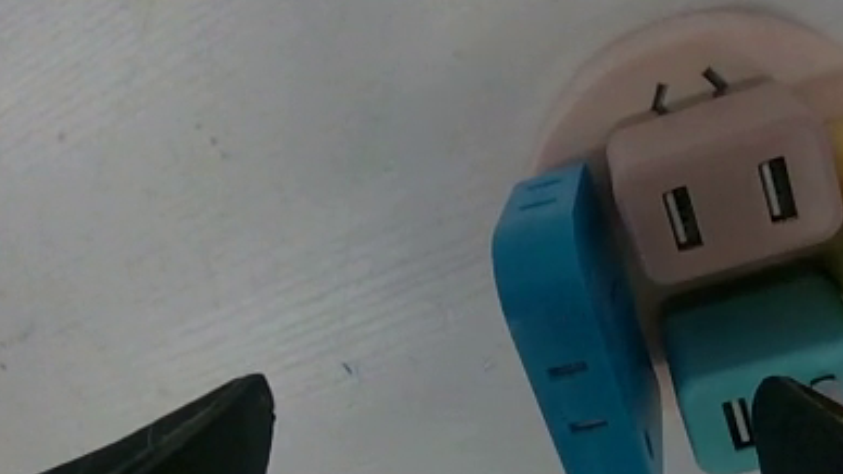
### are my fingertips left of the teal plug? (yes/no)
Yes.

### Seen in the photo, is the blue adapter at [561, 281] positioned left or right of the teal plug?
Left.

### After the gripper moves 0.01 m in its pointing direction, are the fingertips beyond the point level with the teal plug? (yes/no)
No.

